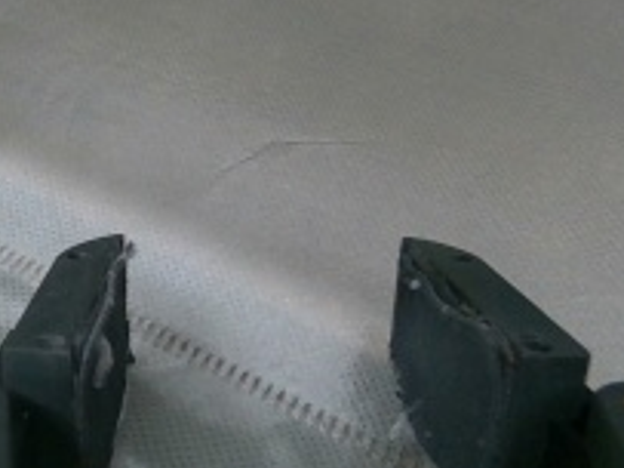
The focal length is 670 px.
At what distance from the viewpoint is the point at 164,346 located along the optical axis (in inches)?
3.91

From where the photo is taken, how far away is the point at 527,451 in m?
0.072

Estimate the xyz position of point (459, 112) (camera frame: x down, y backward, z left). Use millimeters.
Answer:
(-26, -152, -31)

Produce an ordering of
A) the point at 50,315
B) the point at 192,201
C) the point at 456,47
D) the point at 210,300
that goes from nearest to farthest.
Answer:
the point at 50,315
the point at 210,300
the point at 192,201
the point at 456,47

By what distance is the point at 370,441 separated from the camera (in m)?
0.093

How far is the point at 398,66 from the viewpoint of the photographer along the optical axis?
0.159m

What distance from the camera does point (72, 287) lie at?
0.077m

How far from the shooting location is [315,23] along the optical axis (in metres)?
0.165

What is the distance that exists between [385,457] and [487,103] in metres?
0.090

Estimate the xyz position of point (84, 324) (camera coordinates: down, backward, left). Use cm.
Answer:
(1.0, -6.9, 2.5)

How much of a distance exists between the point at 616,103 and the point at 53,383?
0.135 meters

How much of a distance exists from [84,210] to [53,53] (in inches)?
2.21

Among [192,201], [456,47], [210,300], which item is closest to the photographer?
[210,300]

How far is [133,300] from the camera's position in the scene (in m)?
0.104

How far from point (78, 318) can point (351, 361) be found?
44 millimetres

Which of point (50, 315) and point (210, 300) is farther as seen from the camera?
point (210, 300)

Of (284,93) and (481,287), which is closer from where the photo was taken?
(481,287)

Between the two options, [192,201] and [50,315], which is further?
[192,201]

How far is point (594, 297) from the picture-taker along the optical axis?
0.373 ft

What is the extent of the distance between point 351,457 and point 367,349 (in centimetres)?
1.7

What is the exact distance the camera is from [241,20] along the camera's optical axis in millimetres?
165

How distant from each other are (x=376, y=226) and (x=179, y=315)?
44mm

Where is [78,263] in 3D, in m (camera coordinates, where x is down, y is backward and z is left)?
(0.004, -0.084, 0.031)
